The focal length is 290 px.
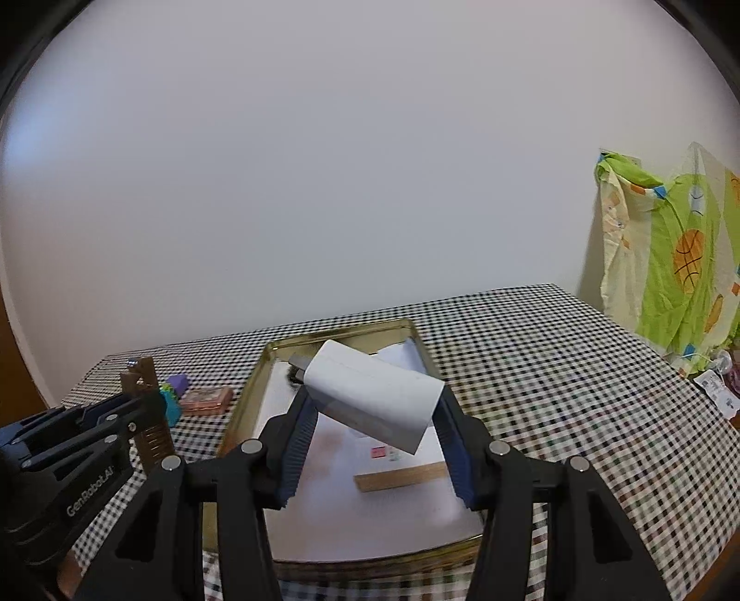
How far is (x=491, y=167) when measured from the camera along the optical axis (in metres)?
0.416

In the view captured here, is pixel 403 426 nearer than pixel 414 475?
Yes

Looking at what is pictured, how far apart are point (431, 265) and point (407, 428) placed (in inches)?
17.01

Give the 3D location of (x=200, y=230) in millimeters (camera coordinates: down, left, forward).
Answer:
(-160, 324, 464)

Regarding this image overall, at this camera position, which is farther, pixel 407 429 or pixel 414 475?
pixel 414 475

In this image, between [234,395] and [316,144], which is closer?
[234,395]

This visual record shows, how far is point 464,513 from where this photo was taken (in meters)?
0.162

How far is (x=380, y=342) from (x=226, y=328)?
1.186 ft

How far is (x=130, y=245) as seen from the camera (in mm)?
468

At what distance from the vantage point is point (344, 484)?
20.5 centimetres

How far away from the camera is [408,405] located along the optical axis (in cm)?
9.8

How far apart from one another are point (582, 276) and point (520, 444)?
0.480 m

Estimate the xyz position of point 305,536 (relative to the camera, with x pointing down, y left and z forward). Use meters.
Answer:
(0.165, 0.048, 0.162)

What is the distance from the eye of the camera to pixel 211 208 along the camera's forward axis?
44.6 cm

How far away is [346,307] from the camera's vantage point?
53.5cm

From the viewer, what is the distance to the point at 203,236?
0.469 m

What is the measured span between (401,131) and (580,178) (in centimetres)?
36.9

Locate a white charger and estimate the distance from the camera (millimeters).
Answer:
(375, 393), 102 millimeters
